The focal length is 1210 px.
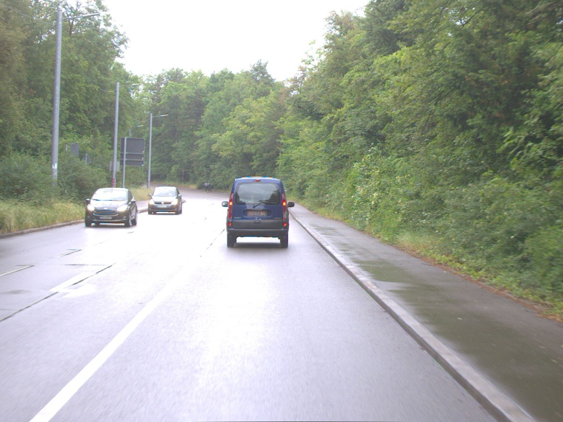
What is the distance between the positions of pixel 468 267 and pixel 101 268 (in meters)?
6.79

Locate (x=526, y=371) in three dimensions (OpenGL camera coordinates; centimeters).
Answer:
(199, -129, -976)

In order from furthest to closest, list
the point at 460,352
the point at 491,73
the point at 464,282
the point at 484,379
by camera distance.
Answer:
the point at 491,73
the point at 464,282
the point at 460,352
the point at 484,379

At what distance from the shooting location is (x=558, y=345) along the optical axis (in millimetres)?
11697

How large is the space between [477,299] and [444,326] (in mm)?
3671

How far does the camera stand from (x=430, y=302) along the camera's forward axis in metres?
15.7

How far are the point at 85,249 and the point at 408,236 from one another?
8.34 meters

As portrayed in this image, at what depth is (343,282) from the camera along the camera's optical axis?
20.0m

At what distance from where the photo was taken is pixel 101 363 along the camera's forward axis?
34.3 ft

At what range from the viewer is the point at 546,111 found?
18.2 meters

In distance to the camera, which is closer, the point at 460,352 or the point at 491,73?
the point at 460,352

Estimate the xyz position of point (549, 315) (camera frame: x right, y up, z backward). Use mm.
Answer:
(3185, -1240, -14293)

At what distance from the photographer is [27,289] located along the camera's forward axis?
17.7 meters

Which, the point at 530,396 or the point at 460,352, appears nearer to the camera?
the point at 530,396

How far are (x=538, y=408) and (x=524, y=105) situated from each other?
497 inches

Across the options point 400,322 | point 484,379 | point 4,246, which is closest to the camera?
point 484,379

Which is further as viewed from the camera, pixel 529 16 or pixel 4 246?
pixel 4 246

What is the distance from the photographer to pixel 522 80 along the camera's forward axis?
63.4ft

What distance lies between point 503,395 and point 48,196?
3651 centimetres

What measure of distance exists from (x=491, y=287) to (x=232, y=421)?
1082 cm

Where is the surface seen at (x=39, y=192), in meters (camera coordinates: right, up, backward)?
(-8.72, 0.68, -43.66)

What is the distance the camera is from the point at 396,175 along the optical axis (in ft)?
129

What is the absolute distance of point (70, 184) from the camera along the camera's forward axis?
47.3m
